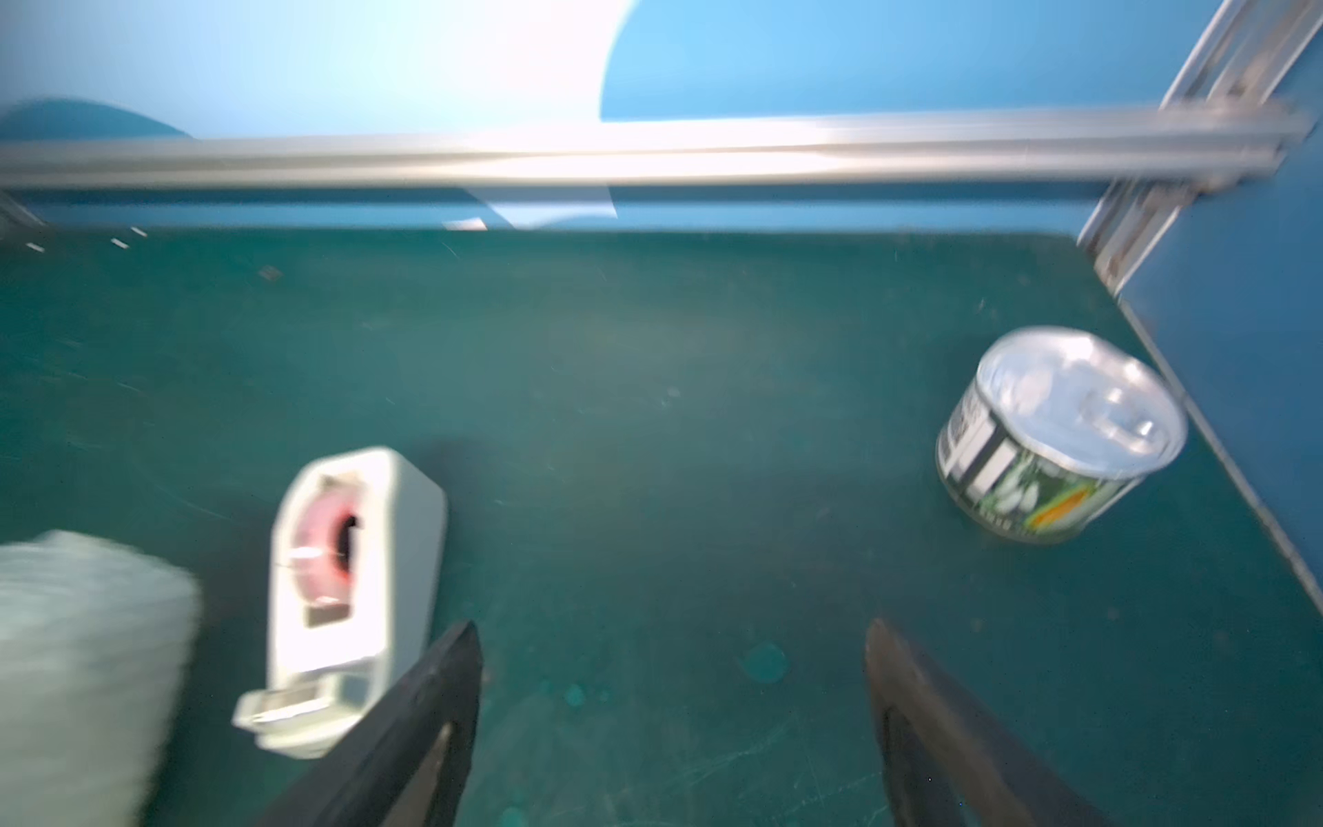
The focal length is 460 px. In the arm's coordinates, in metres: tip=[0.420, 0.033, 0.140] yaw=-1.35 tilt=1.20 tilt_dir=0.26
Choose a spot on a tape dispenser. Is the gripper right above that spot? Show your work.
Tape dispenser: at (349, 573)
Going straight down, the gripper lands at: (686, 759)
Error right in the picture ~ -0.154 m
Error up in the picture ~ 0.061 m
Picture right, in the arm's axes = (cos(yaw), sin(yaw)) = (cos(-1.35), sin(-1.35)) = (0.219, -0.976)
Picture up, in the arm's axes = (-sin(yaw), cos(yaw)) = (0.976, 0.219)
Move = error right * picture right + error up * picture up = -0.154 * (0.219, -0.976) + 0.061 * (0.976, 0.219) = (0.026, 0.164) m
Goal = tip + move = (0.420, 0.033) + (0.026, 0.164) = (0.446, 0.197) m
Distance to move = sqrt(0.026**2 + 0.164**2) = 0.166 m
Lined up (within 0.02 m)? 0.166 >= 0.02, so no
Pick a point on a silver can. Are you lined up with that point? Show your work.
Silver can: at (1059, 429)
Going straight down, the gripper lands at: (686, 759)
Error right in the picture ~ 0.170 m
Error up in the picture ~ 0.104 m
Picture right, in the arm's axes = (cos(yaw), sin(yaw)) = (cos(-1.35), sin(-1.35)) = (0.219, -0.976)
Picture up, in the arm's axes = (-sin(yaw), cos(yaw)) = (0.976, 0.219)
Move = error right * picture right + error up * picture up = 0.170 * (0.219, -0.976) + 0.104 * (0.976, 0.219) = (0.139, -0.143) m
Goal = tip + move = (0.420, 0.033) + (0.139, -0.143) = (0.559, -0.110) m
Distance to move = sqrt(0.139**2 + (-0.143)**2) = 0.199 m
Lined up (within 0.02 m)? 0.199 >= 0.02, so no
